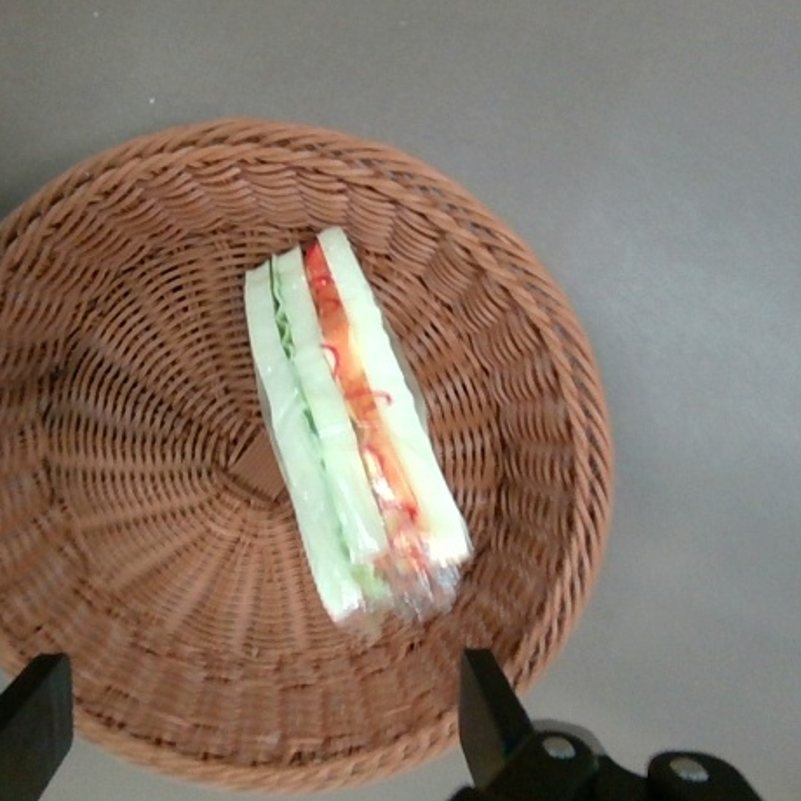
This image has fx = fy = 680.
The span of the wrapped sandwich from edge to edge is 51 millimeters.
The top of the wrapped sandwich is 132 millimeters above the tabletop.
